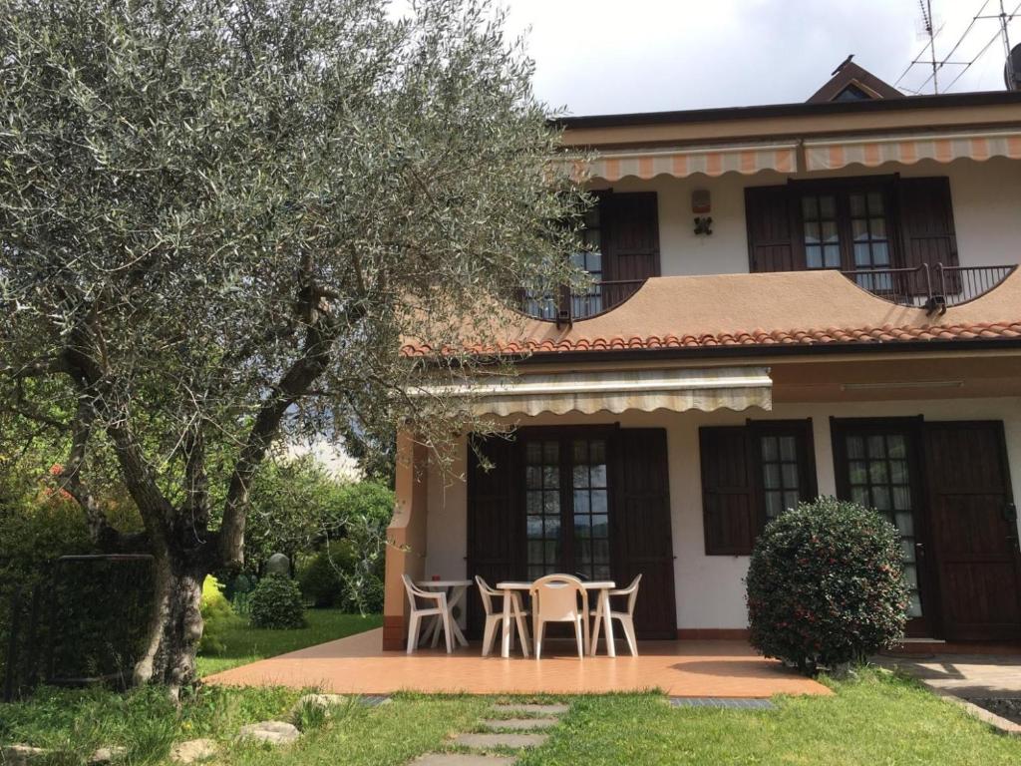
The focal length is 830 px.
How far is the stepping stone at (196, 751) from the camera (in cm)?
644.1
